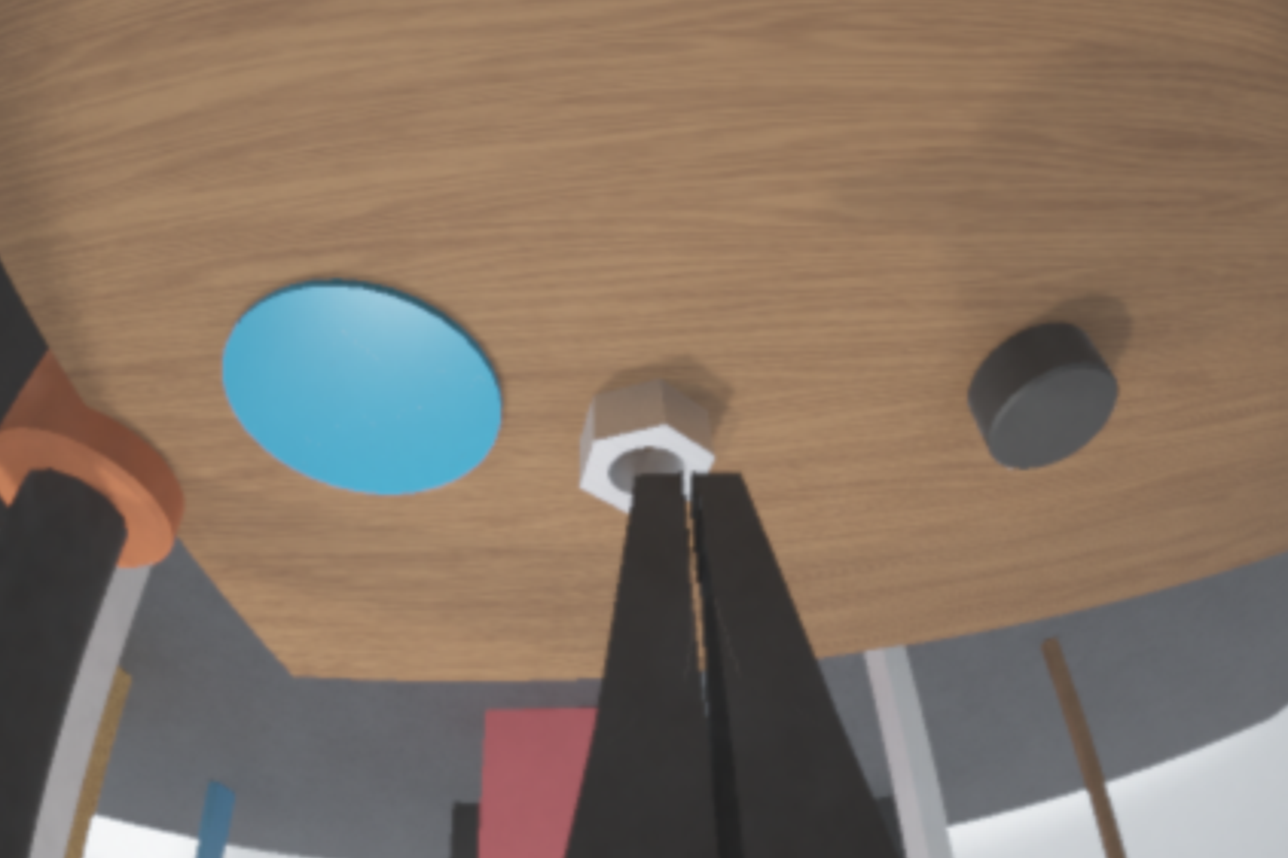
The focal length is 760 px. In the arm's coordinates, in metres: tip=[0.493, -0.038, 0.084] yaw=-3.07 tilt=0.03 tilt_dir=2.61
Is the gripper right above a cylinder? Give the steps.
Cylinder: pixel (1042, 395)
Going straight down, the gripper lands at: (643, 170)
Error right in the picture ≈ 0.129 m
Error up in the picture ≈ -0.066 m
Picture right, in the arm's axes = (cos(yaw), sin(yaw)) = (cos(-3.07), sin(-3.07)) = (-0.997, -0.072)
Picture up, in the arm's axes = (-sin(yaw), cos(yaw)) = (0.072, -0.997)
Move = error right · picture right + error up · picture up = 0.129 · (-0.997, -0.072) + (-0.066) · (0.072, -0.997) = (-0.133, 0.057) m
Target = tip + move = (0.493, -0.038) + (-0.133, 0.057) = (0.360, 0.019) m
Length of the move = √((-0.133)² + 0.057²) = 0.145 m
Lined up (within 0.02 m)? 0.145 ≥ 0.02, so no
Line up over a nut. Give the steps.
Nut: pixel (633, 425)
Going straight down, the gripper lands at: (643, 170)
Error right in the picture ≈ -0.003 m
Error up in the picture ≈ -0.076 m
Picture right, in the arm's axes = (cos(yaw), sin(yaw)) = (cos(-3.07), sin(-3.07)) = (-0.997, -0.072)
Picture up, in the arm's axes = (-sin(yaw), cos(yaw)) = (0.072, -0.997)
Move = error right · picture right + error up · picture up = -0.003 · (-0.997, -0.072) + (-0.076) · (0.072, -0.997) = (-0.002, 0.076) m
Target = tip + move = (0.493, -0.038) + (-0.002, 0.076) = (0.491, 0.038) m
Length of the move = √((-0.002)² + 0.076²) = 0.076 m
Lined up before the move (within 0.02 m)? 0.076 ≥ 0.02, so no
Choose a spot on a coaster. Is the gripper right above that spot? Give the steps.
Coaster: pixel (361, 386)
Going straight down, the gripper lands at: (643, 170)
Error right in the picture ≈ -0.089 m
Error up in the picture ≈ -0.069 m
Picture right, in the arm's axes = (cos(yaw), sin(yaw)) = (cos(-3.07), sin(-3.07)) = (-0.997, -0.072)
Picture up, in the arm's axes = (-sin(yaw), cos(yaw)) = (0.072, -0.997)
Move = error right · picture right + error up · picture up = -0.089 · (-0.997, -0.072) + (-0.069) · (0.072, -0.997) = (0.084, 0.075) m
Target = tip + move = (0.493, -0.038) + (0.084, 0.075) = (0.577, 0.037) m
Length of the move = √(0.084² + 0.075²) = 0.113 m
Lined up (within 0.02 m)? 0.113 ≥ 0.02, so no
